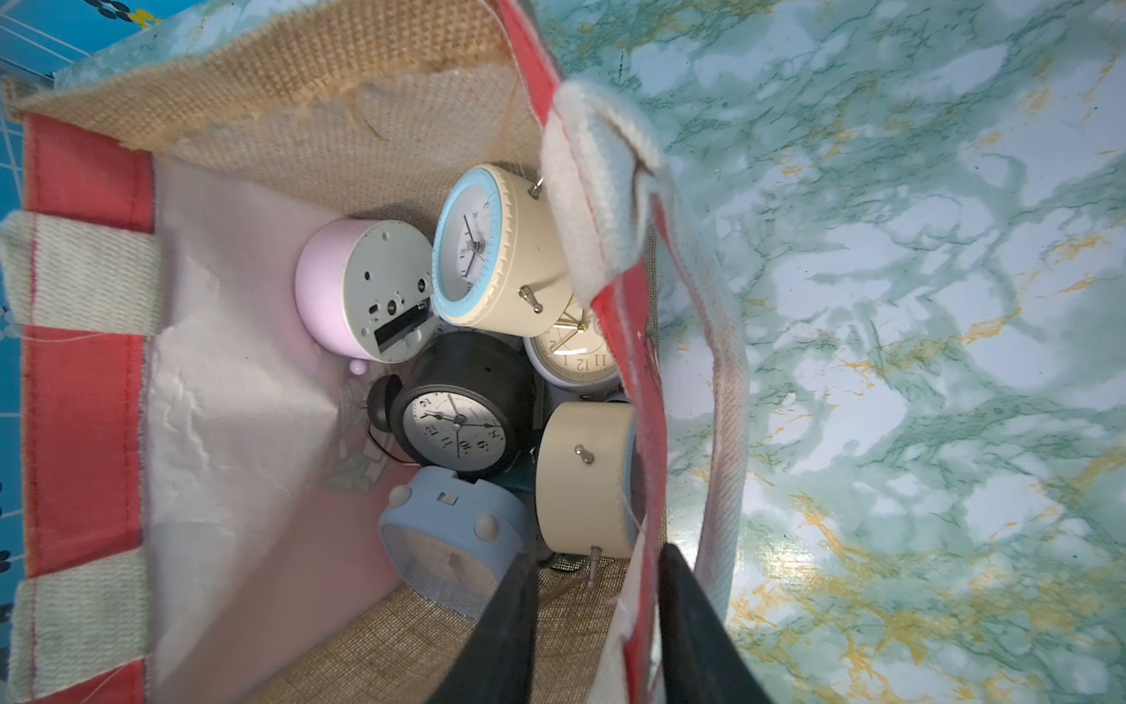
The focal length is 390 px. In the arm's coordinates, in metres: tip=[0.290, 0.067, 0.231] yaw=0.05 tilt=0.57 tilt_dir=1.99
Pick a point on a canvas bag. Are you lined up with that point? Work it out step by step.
Canvas bag: pixel (365, 110)
Going straight down, the gripper lands at: (644, 435)
Offset right in the image: about -0.083 m
Offset up in the image: about 0.130 m
Image right, in the arm's axes = (cos(yaw), sin(yaw)) = (cos(0.05), sin(0.05)) = (0.999, 0.050)
Image up, in the arm's axes = (-sin(yaw), cos(yaw)) = (-0.050, 0.999)
Move = offset right * image right + offset up * image up = -0.083 * (0.999, 0.050) + 0.130 * (-0.050, 0.999) = (-0.089, 0.126) m
Goal = tip + move = (0.290, 0.067) + (-0.089, 0.126) = (0.201, 0.193) m
Distance to move = sqrt((-0.089)^2 + 0.126^2) = 0.154 m
Lined up (within 0.02 m)? 0.154 >= 0.02, so no
